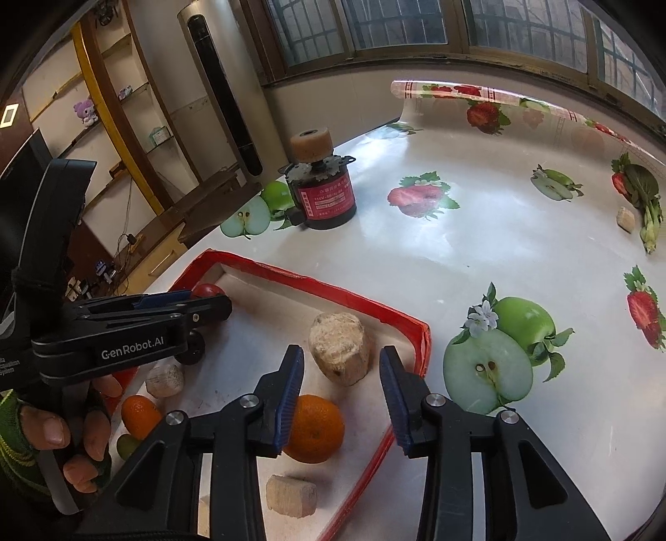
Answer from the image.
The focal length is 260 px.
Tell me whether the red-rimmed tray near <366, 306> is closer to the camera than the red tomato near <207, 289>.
yes
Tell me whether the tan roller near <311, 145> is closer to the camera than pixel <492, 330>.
no
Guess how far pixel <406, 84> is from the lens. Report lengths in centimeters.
~28.6 centimeters
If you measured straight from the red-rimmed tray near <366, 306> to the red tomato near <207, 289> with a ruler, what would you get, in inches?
~4.6 inches
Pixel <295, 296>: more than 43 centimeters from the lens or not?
no
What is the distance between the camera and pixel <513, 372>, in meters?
~0.121 meters
